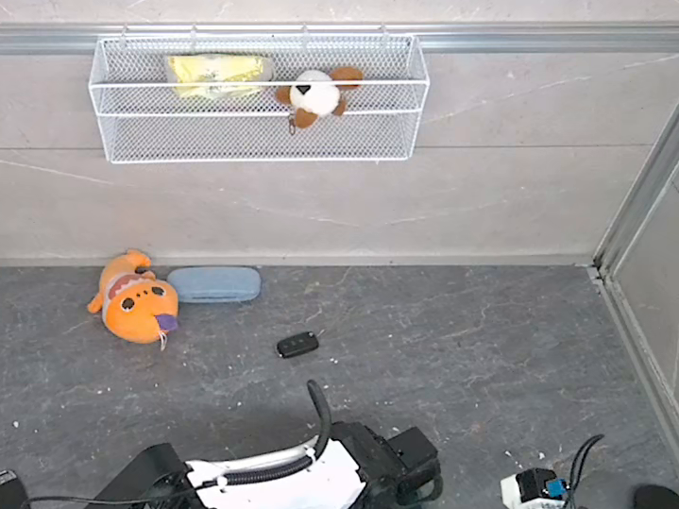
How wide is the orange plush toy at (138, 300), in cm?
16.6
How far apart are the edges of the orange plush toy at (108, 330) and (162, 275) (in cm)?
12.0
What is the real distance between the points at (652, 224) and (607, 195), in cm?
9.6
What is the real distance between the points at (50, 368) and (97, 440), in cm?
16.0
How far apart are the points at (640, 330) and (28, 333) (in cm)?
105.2
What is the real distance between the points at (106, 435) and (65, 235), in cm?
40.2
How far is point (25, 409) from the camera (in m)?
1.045
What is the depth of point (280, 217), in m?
1.197
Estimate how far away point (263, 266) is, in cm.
123.6
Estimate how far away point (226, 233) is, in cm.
123.0
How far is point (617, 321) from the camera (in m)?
1.183
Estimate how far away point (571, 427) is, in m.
1.021
